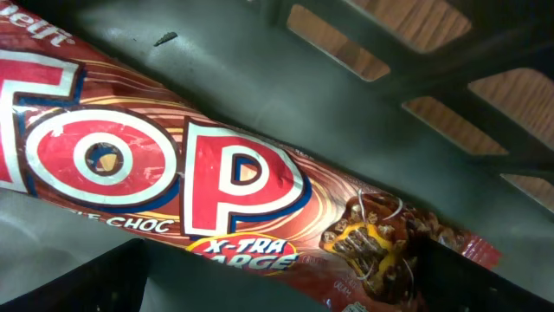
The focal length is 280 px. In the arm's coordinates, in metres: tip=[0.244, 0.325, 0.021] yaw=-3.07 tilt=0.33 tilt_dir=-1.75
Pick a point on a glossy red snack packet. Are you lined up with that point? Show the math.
Glossy red snack packet: pixel (112, 151)
Spot straight below the gripper: (276, 255)
Gap right in the image ≈ -0.044 m
Gap up in the image ≈ 0.037 m
Image right, in the arm's axes = (cos(yaw), sin(yaw)) = (cos(-3.07), sin(-3.07)) = (-0.997, -0.072)
Image up, in the arm's axes = (-sin(yaw), cos(yaw)) = (0.072, -0.997)
Move = gap right × image right + gap up × image up = -0.044 × (-0.997, -0.072) + 0.037 × (0.072, -0.997) = (0.047, -0.034) m
Target = tip + move = (0.244, 0.325) + (0.047, -0.034) = (0.291, 0.291) m
Length of the move = √(0.047² + (-0.034)²) = 0.058 m
Lined up (within 0.02 m)? 0.058 ≥ 0.02, so no
